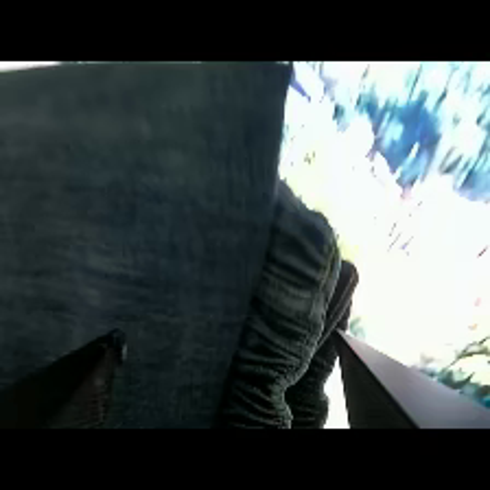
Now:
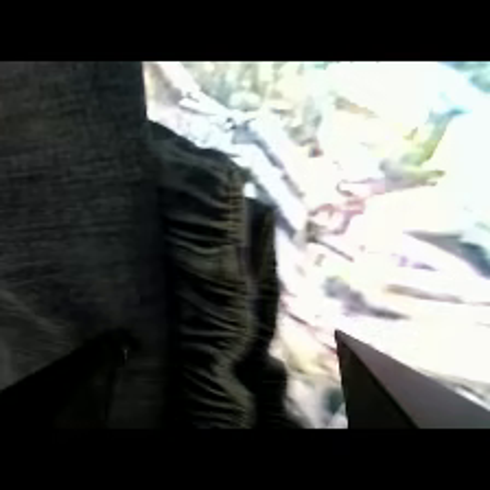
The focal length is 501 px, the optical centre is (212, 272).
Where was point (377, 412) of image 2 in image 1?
on the gripper
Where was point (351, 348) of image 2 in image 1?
on the gripper
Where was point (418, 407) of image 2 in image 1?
on the gripper
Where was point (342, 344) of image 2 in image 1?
on the gripper
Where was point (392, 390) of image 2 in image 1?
on the gripper
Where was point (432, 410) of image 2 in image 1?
on the gripper
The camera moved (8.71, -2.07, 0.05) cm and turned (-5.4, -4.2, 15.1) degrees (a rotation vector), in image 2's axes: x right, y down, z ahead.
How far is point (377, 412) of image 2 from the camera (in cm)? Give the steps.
Match in image 1: it moves with the camera, so can't triangulate
Estimated depth ≈ 13.2 cm
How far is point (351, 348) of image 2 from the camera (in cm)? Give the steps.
Match in image 1: it moves with the camera, so can't triangulate
Estimated depth ≈ 14.4 cm
